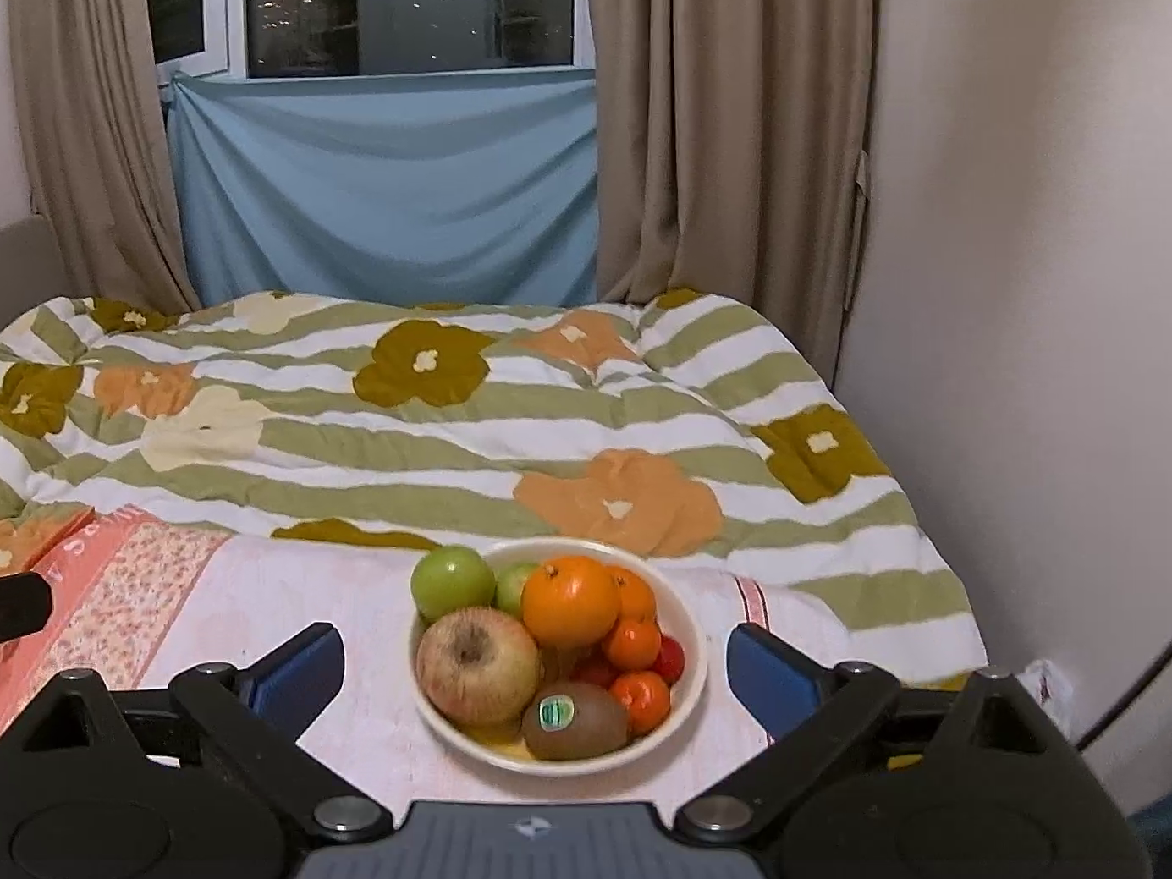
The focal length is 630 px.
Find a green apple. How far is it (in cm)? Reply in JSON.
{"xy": [452, 583], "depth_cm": 39.9}
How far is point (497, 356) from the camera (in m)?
1.064
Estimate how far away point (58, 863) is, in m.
0.038
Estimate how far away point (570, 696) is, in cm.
34.5
